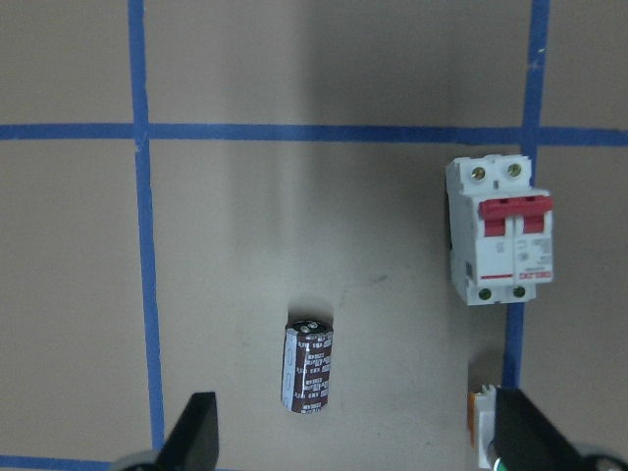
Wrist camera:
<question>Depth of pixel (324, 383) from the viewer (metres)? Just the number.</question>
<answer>0.290</answer>
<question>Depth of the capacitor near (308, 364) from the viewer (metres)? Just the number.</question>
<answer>0.281</answer>
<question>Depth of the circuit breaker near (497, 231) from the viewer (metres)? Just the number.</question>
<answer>0.235</answer>
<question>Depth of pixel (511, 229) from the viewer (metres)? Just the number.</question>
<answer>0.235</answer>
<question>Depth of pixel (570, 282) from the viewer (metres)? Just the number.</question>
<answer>0.279</answer>
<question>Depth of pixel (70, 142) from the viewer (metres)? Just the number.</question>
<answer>0.293</answer>
